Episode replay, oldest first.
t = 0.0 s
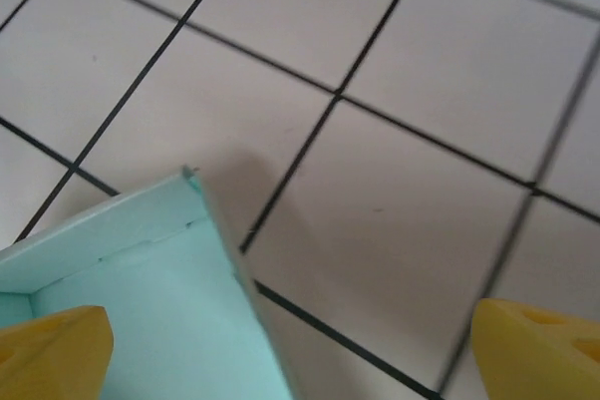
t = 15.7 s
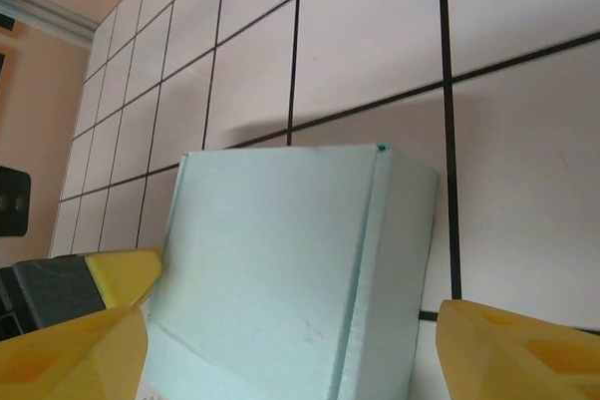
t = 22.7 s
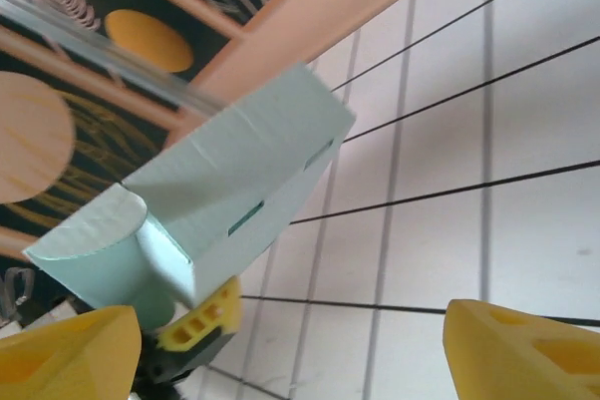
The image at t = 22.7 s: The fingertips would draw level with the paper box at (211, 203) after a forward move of 0.06 metres.
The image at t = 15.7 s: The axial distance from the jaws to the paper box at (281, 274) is 0.06 metres.
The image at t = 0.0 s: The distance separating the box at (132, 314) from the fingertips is 0.11 metres.
